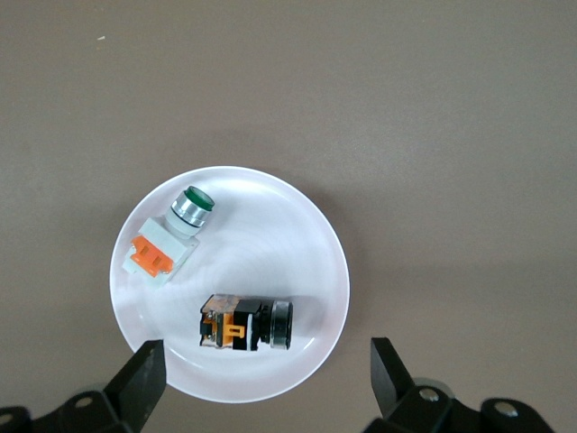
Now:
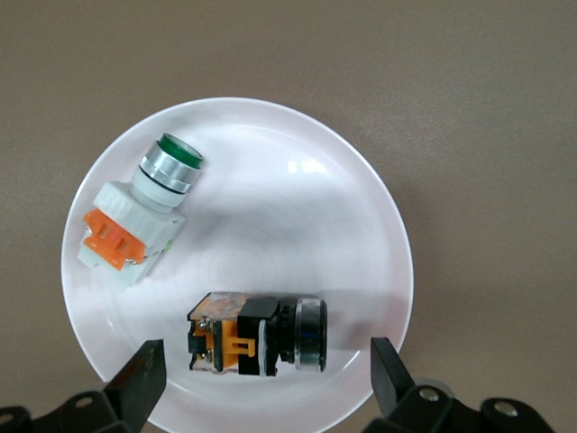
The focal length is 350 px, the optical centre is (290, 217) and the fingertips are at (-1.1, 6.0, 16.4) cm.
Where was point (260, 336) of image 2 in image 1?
[248, 325]
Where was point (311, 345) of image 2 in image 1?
[281, 332]
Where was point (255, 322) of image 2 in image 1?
[245, 315]
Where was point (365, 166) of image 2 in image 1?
[322, 217]
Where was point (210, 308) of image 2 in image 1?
[215, 305]
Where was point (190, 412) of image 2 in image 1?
[196, 378]
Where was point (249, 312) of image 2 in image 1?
[241, 308]
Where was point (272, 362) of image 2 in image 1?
[255, 342]
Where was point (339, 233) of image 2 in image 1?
[304, 257]
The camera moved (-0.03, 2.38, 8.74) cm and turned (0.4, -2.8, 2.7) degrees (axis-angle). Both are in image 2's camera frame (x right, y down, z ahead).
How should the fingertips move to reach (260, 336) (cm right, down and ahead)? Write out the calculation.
In image 1: (248, 325)
Lens distortion: small
Corrected for the turn = (248, 325) rotated by (-0.4, 2.8, -2.7) degrees = (270, 329)
Disparity in x = 270 − 260 = 10 px
Pixels from centre = 270 − 290 = -20 px
Depth = (focal length × move right − pixels from centre × move ahead) ÷ disparity = (350 × (-0.03) − (-20) × 8.74) ÷ 10 = (-10.5 − (-174.8)) ÷ 10 = 164.3 ÷ 10 = 16.4 cm
Right of the camera = (x − centre x) × depth ÷ focal length = (260 − 290) × 16.4 ÷ 350 = -1.4 cm
Down from the camera = (y − centre y) × depth ÷ focal length = (336 − 217) × 16.4 ÷ 350 = 5.6 cm
From the fingertips = (right, down, depth) − fingertips = (-1.4, 5.6, 16.4) − (-1.1, 6.0, 16.4) = (-0.3, -0.4, 0.0) cm
If I closed now, would that point be between the fingertips? yes
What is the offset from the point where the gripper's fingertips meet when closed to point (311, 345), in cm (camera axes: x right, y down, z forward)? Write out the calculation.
In image 1: (281, 332)
Lens distortion: small, but the point shifts too little to triangulate reliably
Depth by eye ≈ 16.5 cm
Right of the camera = (x − centre x) × depth ÷ focal length = (311 − 290) × 16.5 ÷ 350 = 1.0 cm
Down from the camera = (y − centre y) × depth ÷ focal length = (345 − 217) × 16.5 ÷ 350 = 6.0 cm
From the fingertips = (right, down, depth) − fingertips = (1.0, 6.0, 16.5) − (-1.1, 6.0, 16.4) = (2.1, 0.0, 0.1) cm
If I closed now, would that point be between the fingertips? maybe
